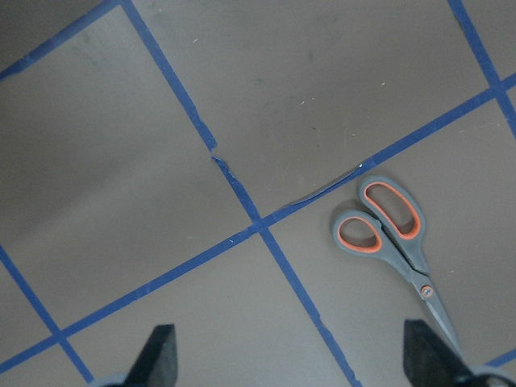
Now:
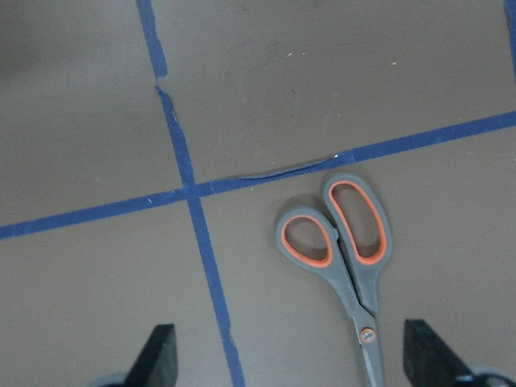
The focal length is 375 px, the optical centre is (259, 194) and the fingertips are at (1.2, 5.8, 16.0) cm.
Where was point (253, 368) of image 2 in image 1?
[347, 342]
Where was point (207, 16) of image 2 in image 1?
[234, 94]
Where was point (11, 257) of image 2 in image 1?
[142, 314]
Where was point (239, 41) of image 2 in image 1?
[263, 105]
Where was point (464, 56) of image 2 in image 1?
[435, 61]
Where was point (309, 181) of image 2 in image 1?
[346, 190]
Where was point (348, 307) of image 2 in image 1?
[405, 275]
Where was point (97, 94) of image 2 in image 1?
[170, 176]
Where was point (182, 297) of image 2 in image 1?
[277, 305]
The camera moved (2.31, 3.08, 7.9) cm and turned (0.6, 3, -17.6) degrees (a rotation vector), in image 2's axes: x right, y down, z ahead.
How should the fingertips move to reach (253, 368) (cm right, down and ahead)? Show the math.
Same point in image 1: (347, 342)
Lens distortion: small
With the camera's turn undone = (347, 342) rotated by (-0.6, -3, 17.6) degrees = (278, 362)
Shift in x = 278 − 253 = 25 px
Pixels from centre = 278 − 259 = 19 px
Depth = (focal length × move right − pixels from centre × move ahead) ÷ shift = (375 × 2.31 − 19 × 7.9) ÷ 25 = (866.25 − 150.1) ÷ 25 = 716.15 ÷ 25 = 28.6 cm
Right of the camera = (x − centre x) × depth ÷ focal length = (253 − 259) × 28.6 ÷ 375 = -0.5 cm
Down from the camera = (y − centre y) × depth ÷ focal length = (368 − 194) × 28.6 ÷ 375 = 13.3 cm
Offset = (right, down, depth) − fingertips = (-0.5, 13.3, 28.6) − (1.2, 5.8, 16.0) = (-1.7, 7.5, 12.6) cm
Between the fingers? no
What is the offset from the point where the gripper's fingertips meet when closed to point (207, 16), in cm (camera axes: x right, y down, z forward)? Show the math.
Same point in image 1: (234, 94)
Lens distortion: small
With the camera's turn undone = (234, 94) rotated by (-0.6, -3, 17.6) degrees = (245, 92)
Shift in y = 92 − 16 = 76 px
Pixels from centre = 92 − 194 = -102 px
Depth = (focal length × move down − pixels from centre × move ahead) ÷ shift = (375 × 3.08 − (-102) × 7.9) ÷ 76 = (1155 − (-805.8)) ÷ 76 = 1960.8 ÷ 76 = 25.8 cm
Right of the camera = (x − centre x) × depth ÷ focal length = (207 − 259) × 25.8 ÷ 375 = -3.6 cm
Down from the camera = (y − centre y) × depth ÷ focal length = (16 − 194) × 25.8 ÷ 375 = -12.2 cm
Offset = (right, down, depth) − fingertips = (-3.6, -12.2, 25.8) − (1.2, 5.8, 16.0) = (-4.8, -18.0, 9.8) cm
Between the fingers? no
